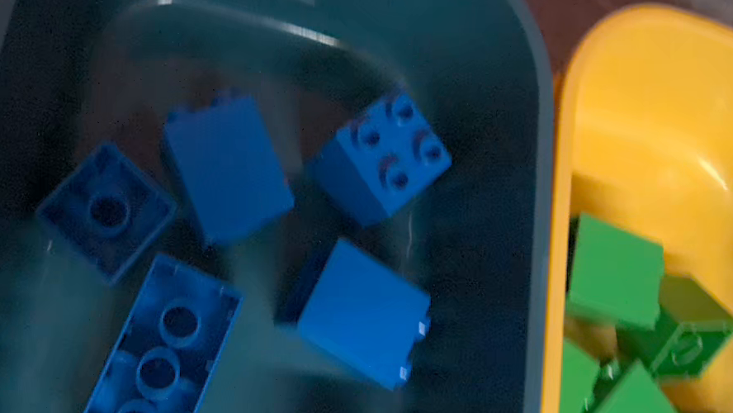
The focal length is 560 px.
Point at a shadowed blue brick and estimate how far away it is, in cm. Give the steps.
Location: (111, 209)
Opposite edges: (70, 175), (147, 247)
Span in the image = √((147 − 70)² + (247 − 175)²) = 105 px
Physical span ≈ 3.3 cm
Depth = focal length × physical span / span in the image = 560 × 3.3 / 105 = 17.6 cm
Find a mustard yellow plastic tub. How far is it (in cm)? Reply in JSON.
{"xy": [726, 151], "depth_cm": 26.0}
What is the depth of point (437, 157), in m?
0.193
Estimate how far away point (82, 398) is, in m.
0.188
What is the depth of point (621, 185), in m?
0.259
